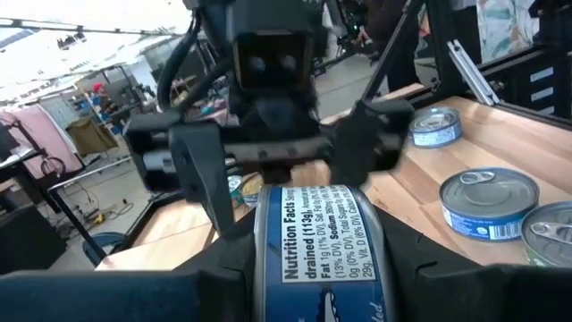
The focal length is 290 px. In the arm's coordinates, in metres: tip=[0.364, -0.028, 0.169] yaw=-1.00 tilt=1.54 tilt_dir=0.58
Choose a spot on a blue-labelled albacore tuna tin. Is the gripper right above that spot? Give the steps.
Blue-labelled albacore tuna tin: pixel (489, 195)
Going straight down, the gripper lands: below the picture
Gap right in the picture ≈ 0.151 m
Gap up in the picture ≈ 0.165 m
Picture right, in the arm's axes = (cos(yaw), sin(yaw)) = (cos(-1.00), sin(-1.00)) = (0.540, -0.841)
Picture up, in the arm's axes = (-sin(yaw), cos(yaw)) = (0.841, 0.540)
Move = gap right · picture right + gap up · picture up = 0.151 · (0.540, -0.841) + 0.165 · (0.841, 0.540) = (0.220, -0.038) m
New position = tip + move = (0.364, -0.028) + (0.220, -0.038) = (0.584, -0.066) m
Distance to move = √(0.220² + (-0.038)²) = 0.223 m
Lined up (within 0.02 m)? 0.223 ≥ 0.02, so no
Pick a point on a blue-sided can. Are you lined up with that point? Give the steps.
Blue-sided can: pixel (435, 131)
Going straight down, the gripper lands: below the picture
Gap right in the picture ≈ 0.185 m
Gap up in the picture ≈ 0.353 m
Picture right, in the arm's axes = (cos(yaw), sin(yaw)) = (cos(-1.00), sin(-1.00)) = (0.540, -0.841)
Picture up, in the arm's axes = (-sin(yaw), cos(yaw)) = (0.841, 0.540)
Move = gap right · picture right + gap up · picture up = 0.185 · (0.540, -0.841) + 0.353 · (0.841, 0.540) = (0.397, 0.035) m
New position = tip + move = (0.364, -0.028) + (0.397, 0.035) = (0.761, 0.007) m
Distance to move = √(0.397² + 0.035²) = 0.399 m
Lined up (within 0.02 m)? 0.399 ≥ 0.02, so no
